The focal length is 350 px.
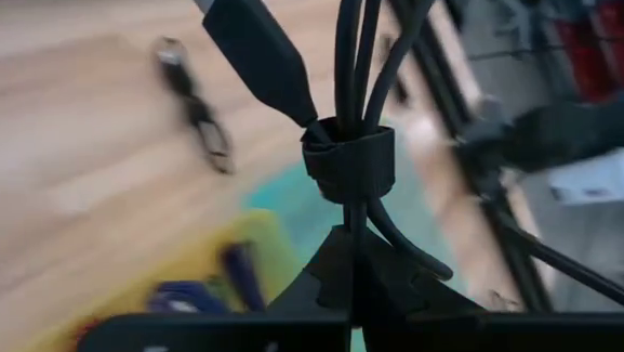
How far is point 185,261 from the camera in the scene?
28.6 cm

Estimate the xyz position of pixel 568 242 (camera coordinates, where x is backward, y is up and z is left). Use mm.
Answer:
(-3077, -600, -2334)

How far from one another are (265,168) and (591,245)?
4.216 m

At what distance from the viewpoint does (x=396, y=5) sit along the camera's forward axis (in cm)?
55.8

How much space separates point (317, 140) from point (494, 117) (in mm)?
652

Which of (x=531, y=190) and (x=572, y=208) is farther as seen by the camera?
(x=572, y=208)

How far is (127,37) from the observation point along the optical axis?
0.971 feet

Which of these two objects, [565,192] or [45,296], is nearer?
[45,296]

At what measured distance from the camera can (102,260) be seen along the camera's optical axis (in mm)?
251

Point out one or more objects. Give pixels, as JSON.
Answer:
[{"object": "bundled black USB cable", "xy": [345, 148]}]

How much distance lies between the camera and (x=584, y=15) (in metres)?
2.998

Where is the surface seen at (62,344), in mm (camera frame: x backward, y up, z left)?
(-227, -109, 162)

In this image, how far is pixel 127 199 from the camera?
270 mm

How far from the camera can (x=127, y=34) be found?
11.67 inches

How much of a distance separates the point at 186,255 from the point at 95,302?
69 mm

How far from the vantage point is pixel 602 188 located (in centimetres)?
292.1

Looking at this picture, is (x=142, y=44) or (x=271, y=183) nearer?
(x=142, y=44)

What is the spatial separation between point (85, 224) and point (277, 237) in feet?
0.445
